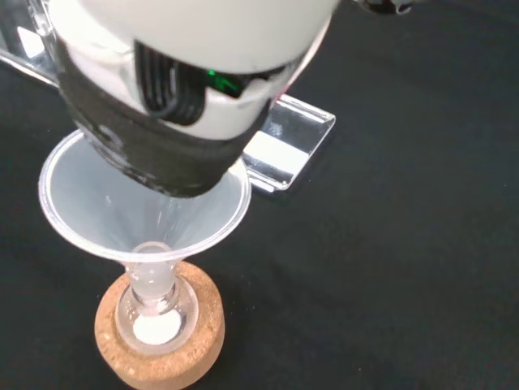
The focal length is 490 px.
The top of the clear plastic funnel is 15.8 centimeters above the table.
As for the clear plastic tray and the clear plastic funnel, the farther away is the clear plastic tray.
